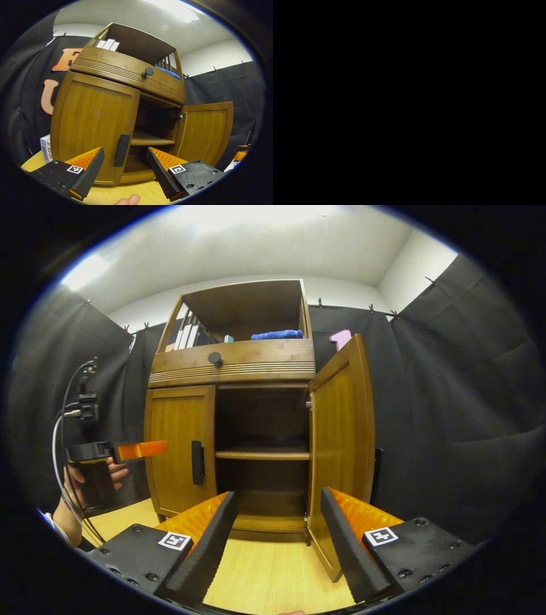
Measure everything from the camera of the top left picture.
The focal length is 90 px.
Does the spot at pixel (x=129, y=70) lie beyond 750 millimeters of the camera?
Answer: No
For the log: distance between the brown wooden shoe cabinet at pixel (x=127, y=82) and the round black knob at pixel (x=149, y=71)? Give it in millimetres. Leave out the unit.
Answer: 98
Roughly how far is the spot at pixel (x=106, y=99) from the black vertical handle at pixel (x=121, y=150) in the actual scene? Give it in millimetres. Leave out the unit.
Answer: 199
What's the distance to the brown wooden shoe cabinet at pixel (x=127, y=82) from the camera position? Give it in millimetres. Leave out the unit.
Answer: 308
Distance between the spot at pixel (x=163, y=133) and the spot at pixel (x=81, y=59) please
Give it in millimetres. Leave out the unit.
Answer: 586
